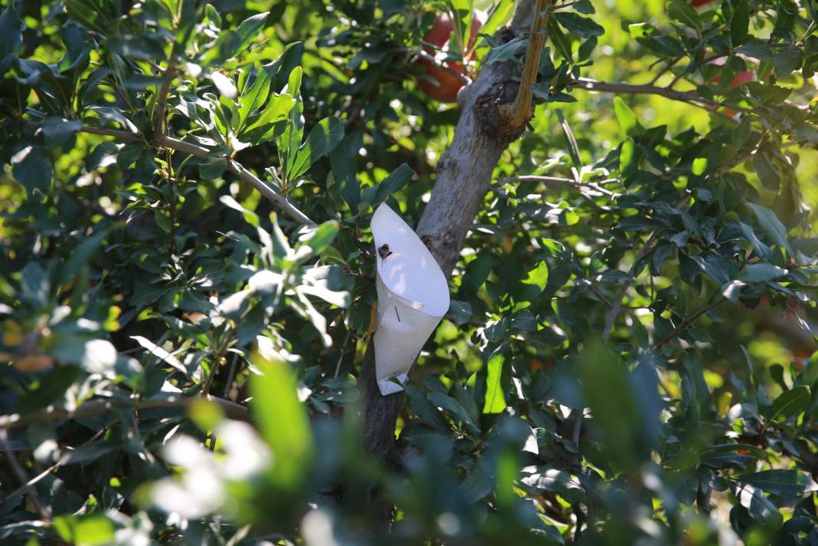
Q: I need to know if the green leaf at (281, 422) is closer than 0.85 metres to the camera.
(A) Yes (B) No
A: (A)
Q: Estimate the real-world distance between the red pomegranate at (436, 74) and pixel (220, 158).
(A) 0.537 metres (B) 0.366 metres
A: (B)
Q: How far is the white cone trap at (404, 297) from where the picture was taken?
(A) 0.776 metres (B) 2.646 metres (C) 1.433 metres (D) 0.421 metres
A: (A)
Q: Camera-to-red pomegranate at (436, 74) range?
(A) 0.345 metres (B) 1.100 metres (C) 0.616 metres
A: (B)
